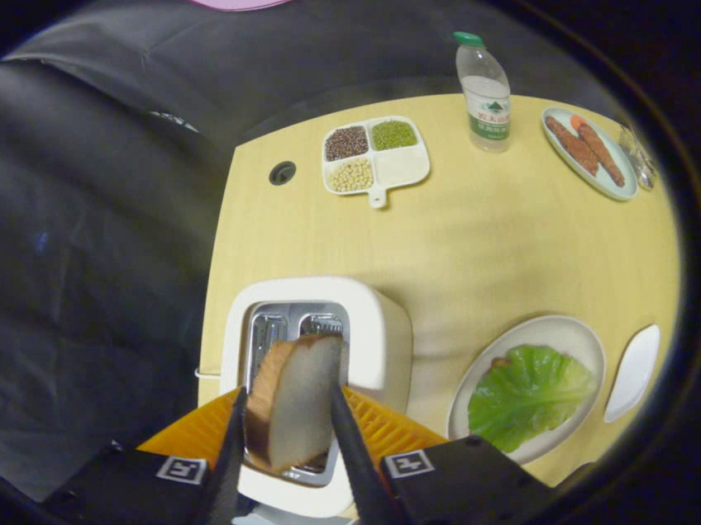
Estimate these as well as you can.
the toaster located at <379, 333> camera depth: 5.8 in
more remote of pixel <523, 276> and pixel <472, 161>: Pixel <472, 161>
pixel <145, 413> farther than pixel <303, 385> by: 13.2 in
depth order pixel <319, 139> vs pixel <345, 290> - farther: Pixel <319, 139>
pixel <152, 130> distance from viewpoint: 16.3 in
